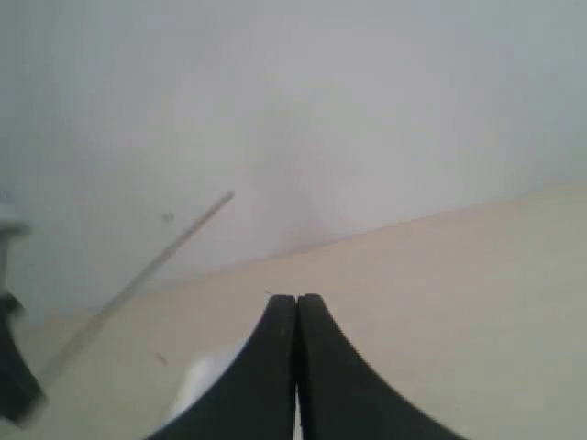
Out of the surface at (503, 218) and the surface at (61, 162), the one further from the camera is the surface at (61, 162).
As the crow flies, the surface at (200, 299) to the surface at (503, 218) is 43.5 centimeters.
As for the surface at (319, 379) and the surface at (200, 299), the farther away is the surface at (200, 299).
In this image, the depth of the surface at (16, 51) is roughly 67.0 centimeters.
